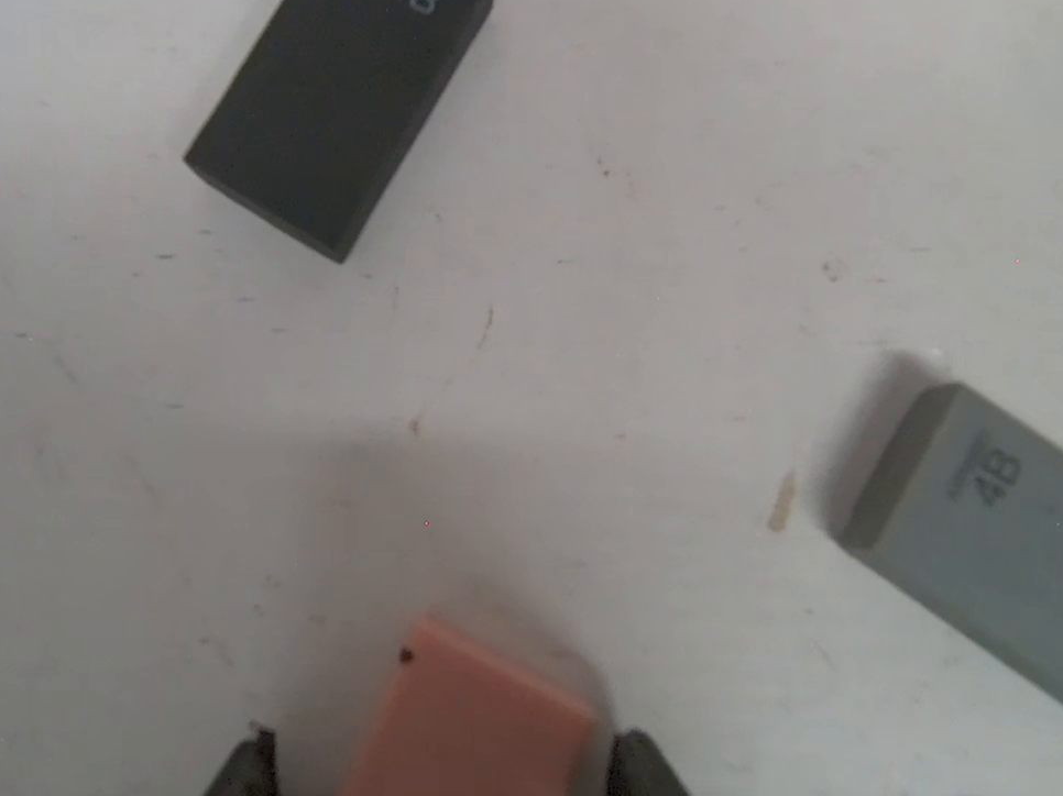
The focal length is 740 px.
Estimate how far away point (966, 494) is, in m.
0.093
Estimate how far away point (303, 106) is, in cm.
10.2
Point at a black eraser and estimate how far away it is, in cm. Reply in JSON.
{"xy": [303, 142], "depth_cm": 10.1}
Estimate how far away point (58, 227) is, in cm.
11.0
